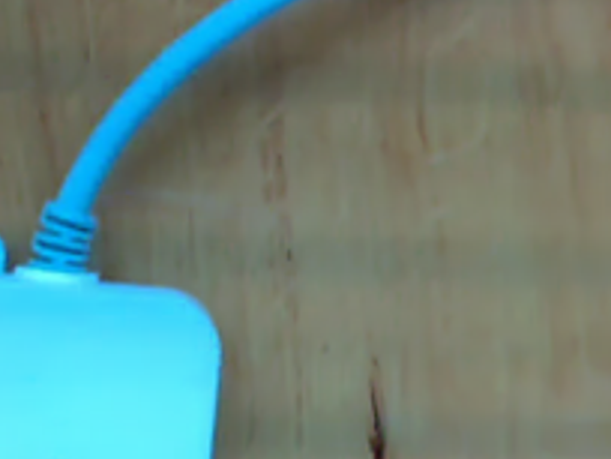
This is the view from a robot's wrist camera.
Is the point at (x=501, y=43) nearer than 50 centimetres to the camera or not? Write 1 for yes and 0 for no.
1
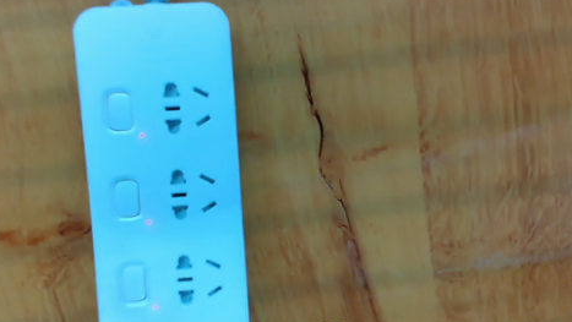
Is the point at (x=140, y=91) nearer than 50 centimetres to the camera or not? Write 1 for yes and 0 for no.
1
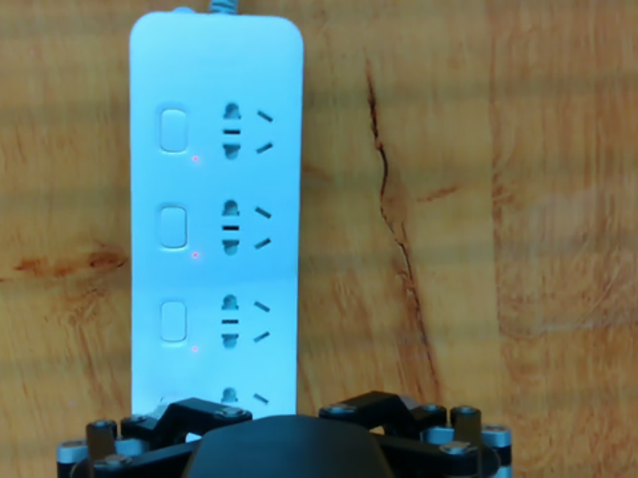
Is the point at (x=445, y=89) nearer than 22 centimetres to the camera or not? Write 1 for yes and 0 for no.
0
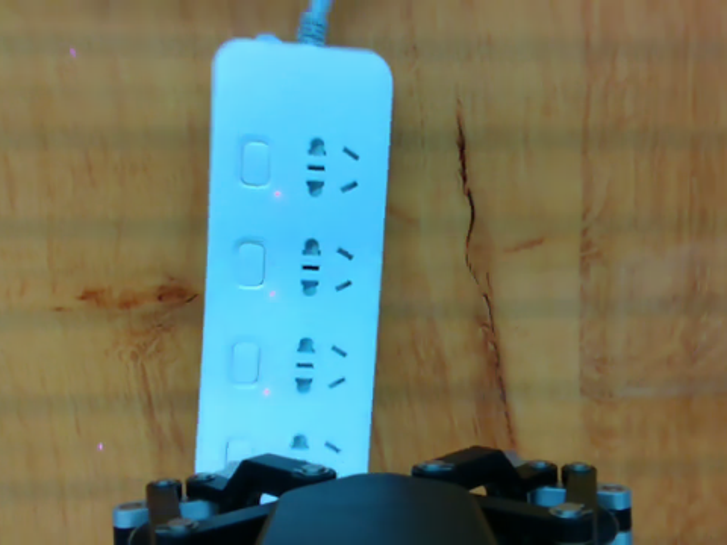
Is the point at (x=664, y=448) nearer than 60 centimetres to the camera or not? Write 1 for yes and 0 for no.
1
